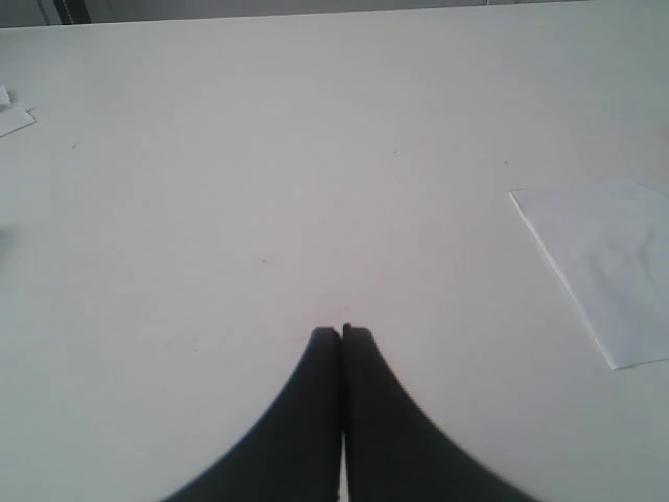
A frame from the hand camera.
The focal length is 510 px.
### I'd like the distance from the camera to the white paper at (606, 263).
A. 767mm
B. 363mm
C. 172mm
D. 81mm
B

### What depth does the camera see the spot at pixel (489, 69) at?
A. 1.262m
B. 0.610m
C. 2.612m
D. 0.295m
B

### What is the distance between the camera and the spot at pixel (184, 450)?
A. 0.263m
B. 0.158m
A

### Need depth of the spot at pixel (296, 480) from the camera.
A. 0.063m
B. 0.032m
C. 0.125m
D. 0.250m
A

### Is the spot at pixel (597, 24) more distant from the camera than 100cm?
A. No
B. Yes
A

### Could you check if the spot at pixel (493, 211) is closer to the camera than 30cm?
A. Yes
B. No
B

